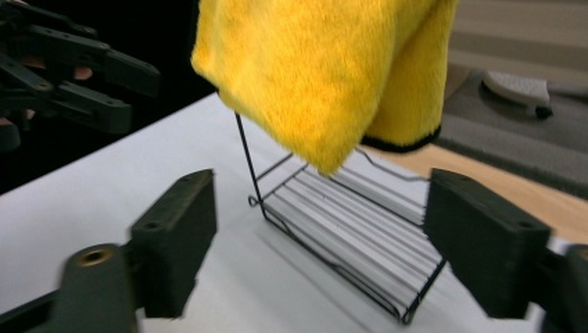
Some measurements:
Prompt: What's the distance between the spot at <352, 282> and the spot at <229, 204> (mm)? Just the number.
Response: 190

Prompt: If I'm looking through this camera, how far away is the spot at <459, 15> (mm)? Just the number.
Response: 1176

Prompt: How far off is the spot at <229, 204> from whoever took this picture (mm)? Just the number.
Response: 407

Prompt: Find how much deeper the spot at <126, 214> is than the spot at <352, 282> in this image. Give it in mm. Just the number.
Response: 109

Prompt: Report the depth value at the spot at <89, 193>. Give it in mm. Just the number.
Response: 456

Prompt: Estimate depth: the spot at <375, 247>. Give it in mm. Just the number.
Response: 333

Prompt: What's the depth to the spot at <228, 282> (mm)? Just the number.
Response: 320

